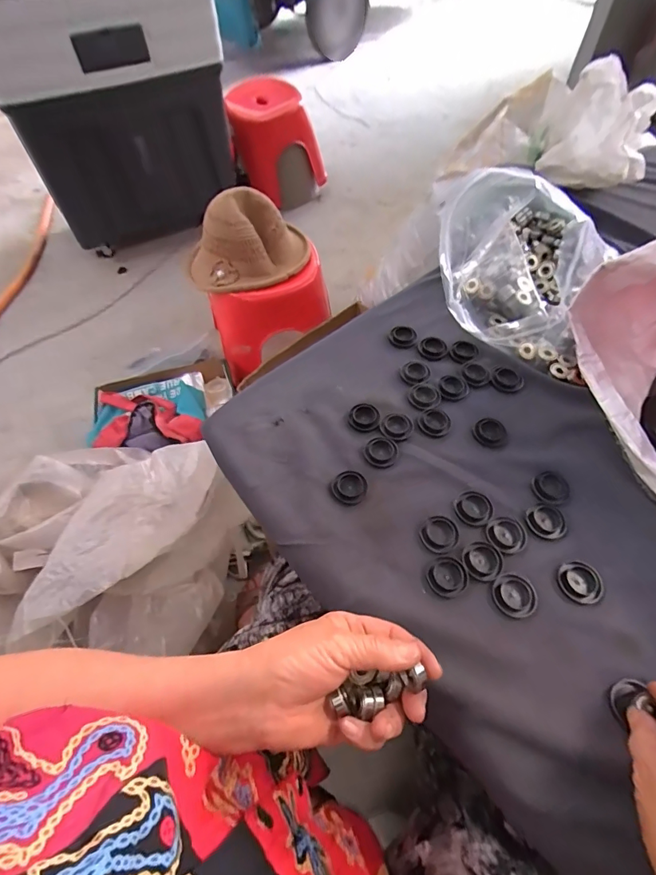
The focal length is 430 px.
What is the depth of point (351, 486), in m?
0.40
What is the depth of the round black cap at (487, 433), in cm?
43.5
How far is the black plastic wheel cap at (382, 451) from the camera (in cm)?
42.2
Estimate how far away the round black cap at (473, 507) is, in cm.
39.2
